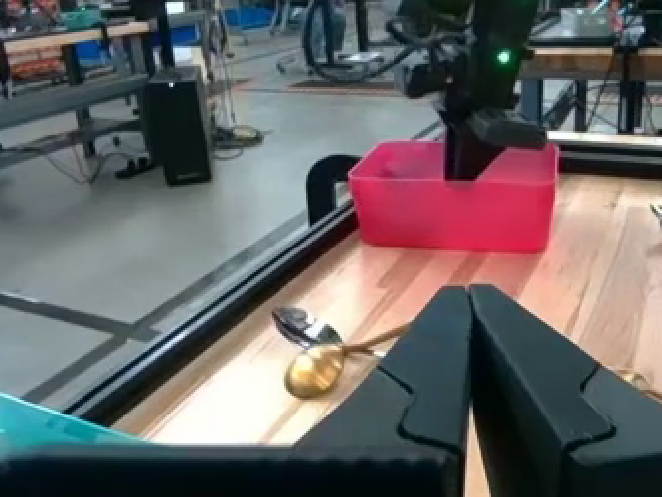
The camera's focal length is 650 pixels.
For pointing at the gold spoon located at (315, 370), the required shift in the wrist image is down.
Ignoring sideways offset, the gold spoon located at (315, 370) is ahead of the fingertips along the approach axis by 24.6 cm.
To reach the gold spoon located at (315, 370), the hand has to go left.
